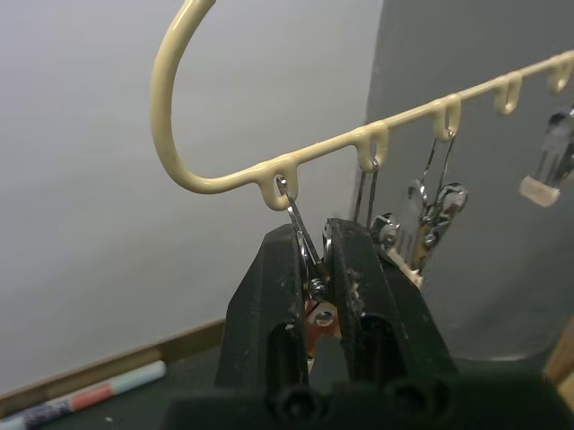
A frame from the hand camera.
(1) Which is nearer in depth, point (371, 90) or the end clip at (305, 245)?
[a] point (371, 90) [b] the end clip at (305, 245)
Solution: [b] the end clip at (305, 245)
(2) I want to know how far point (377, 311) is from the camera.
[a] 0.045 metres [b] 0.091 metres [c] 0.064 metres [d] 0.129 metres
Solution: [c] 0.064 metres
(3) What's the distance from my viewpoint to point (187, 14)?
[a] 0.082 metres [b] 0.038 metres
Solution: [a] 0.082 metres
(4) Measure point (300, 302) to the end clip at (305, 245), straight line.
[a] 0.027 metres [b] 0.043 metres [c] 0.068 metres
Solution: [a] 0.027 metres
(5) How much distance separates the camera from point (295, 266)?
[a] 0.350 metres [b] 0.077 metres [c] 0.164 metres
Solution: [b] 0.077 metres
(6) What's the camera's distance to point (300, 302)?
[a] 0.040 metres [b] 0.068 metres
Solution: [b] 0.068 metres
